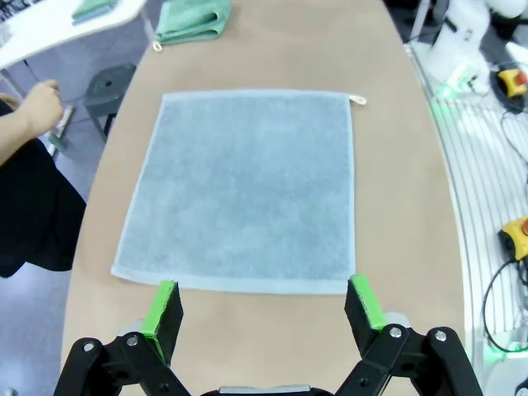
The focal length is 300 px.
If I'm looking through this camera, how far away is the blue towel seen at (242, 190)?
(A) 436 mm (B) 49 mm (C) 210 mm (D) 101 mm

A

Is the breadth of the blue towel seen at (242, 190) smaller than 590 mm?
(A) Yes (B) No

A

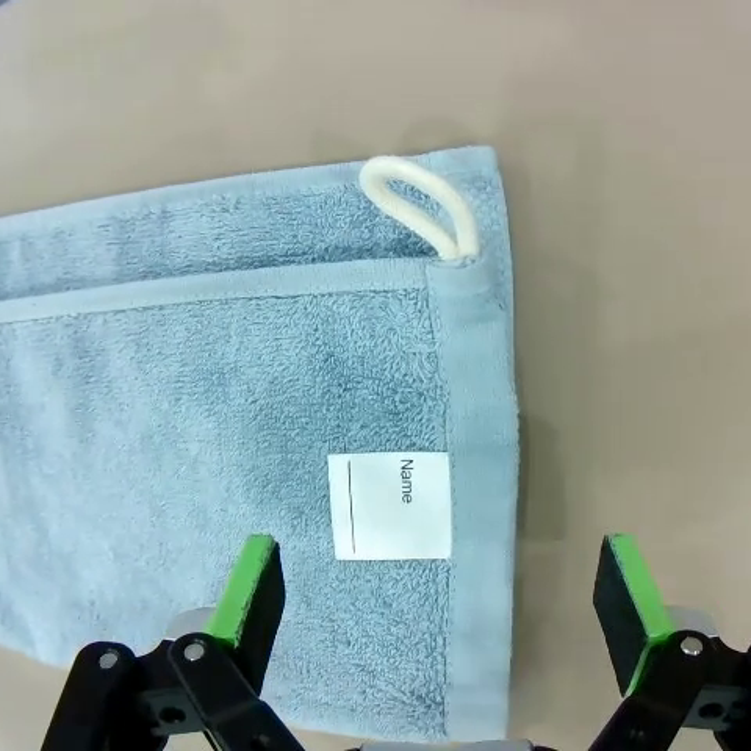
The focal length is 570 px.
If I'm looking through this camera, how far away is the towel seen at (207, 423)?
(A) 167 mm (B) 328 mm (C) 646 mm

A

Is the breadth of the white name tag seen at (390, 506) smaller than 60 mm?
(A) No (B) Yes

B

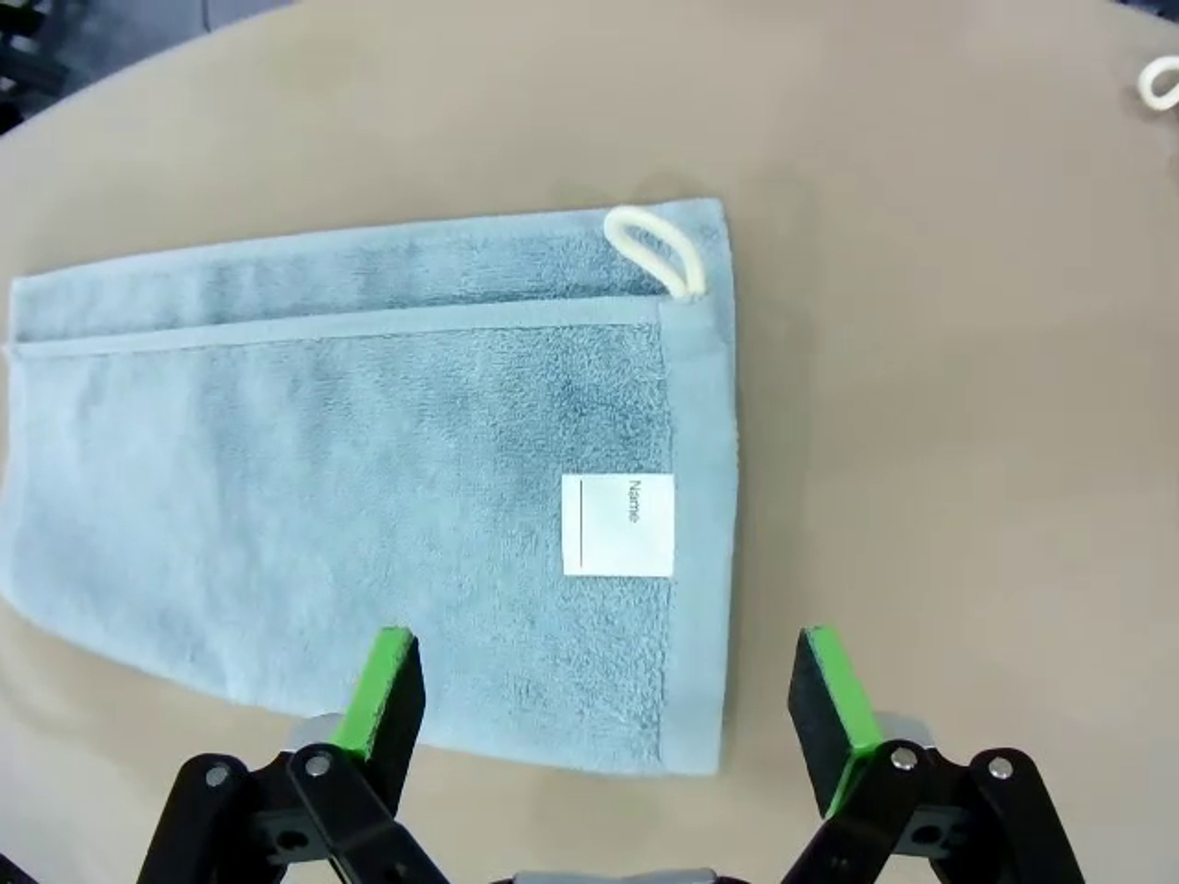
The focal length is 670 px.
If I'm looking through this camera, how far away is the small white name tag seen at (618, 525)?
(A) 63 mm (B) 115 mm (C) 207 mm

C

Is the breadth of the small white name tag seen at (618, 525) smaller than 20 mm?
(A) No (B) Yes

A

